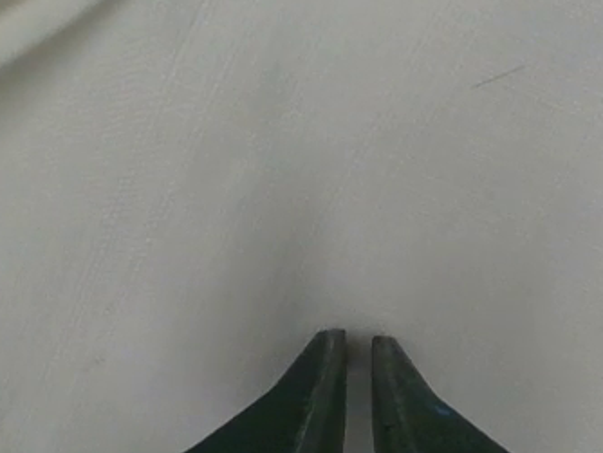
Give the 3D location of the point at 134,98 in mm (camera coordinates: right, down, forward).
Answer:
(-30, -23, 135)

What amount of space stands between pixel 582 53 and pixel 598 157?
21mm

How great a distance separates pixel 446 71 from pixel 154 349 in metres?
0.080

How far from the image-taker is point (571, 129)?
0.134 m

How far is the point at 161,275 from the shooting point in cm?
14.4

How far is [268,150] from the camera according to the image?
0.137 metres

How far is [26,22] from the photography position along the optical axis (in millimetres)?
131

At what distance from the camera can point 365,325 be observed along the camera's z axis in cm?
14.5

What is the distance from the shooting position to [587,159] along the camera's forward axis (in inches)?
5.33

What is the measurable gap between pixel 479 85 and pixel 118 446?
106 mm

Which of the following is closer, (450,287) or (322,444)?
(322,444)

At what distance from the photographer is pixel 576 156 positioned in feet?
0.444

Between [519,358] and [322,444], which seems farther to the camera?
[519,358]

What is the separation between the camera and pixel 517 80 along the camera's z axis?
13.2cm

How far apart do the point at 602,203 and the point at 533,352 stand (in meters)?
0.034

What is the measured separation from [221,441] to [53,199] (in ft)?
0.237

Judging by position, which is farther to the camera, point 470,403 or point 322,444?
point 470,403

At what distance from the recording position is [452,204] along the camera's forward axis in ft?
0.453

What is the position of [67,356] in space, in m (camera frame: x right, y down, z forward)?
(-0.048, 0.027, 0.148)

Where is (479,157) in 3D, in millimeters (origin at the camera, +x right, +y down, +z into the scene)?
(35, -13, 136)

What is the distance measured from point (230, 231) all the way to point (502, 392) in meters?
0.067
